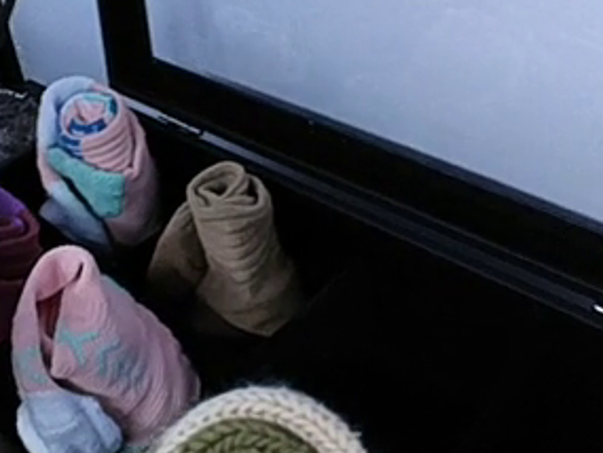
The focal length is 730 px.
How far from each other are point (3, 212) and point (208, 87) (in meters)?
0.121

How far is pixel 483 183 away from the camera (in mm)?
296

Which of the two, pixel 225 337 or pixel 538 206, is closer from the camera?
pixel 538 206

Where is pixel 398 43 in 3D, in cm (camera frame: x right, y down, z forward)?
(4.2, -7.7, 30.0)

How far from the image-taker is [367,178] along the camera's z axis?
321 millimetres

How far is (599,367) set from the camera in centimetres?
24.9

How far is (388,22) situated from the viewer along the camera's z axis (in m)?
0.297

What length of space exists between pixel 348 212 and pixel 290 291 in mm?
42

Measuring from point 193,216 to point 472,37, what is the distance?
5.28 inches

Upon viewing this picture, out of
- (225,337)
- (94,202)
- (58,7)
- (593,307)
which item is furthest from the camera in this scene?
(58,7)

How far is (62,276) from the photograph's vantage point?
23.6 cm

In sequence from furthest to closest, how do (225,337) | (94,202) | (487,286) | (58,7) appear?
(58,7) > (94,202) > (225,337) > (487,286)

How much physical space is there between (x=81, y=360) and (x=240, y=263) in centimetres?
8.6

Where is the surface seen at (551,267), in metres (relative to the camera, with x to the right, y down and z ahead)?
(0.097, 0.017, 0.272)

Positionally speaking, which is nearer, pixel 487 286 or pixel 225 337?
pixel 487 286

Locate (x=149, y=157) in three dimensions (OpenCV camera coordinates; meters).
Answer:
(-0.073, -0.033, 0.344)

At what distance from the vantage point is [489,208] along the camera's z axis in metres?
0.290

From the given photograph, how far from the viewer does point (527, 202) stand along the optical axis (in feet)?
0.923

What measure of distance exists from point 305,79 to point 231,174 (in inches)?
2.92

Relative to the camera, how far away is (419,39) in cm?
29.2

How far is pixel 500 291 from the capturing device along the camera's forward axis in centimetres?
27.3

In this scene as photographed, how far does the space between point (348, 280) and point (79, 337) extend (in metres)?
0.116

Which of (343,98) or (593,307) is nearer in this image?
(593,307)
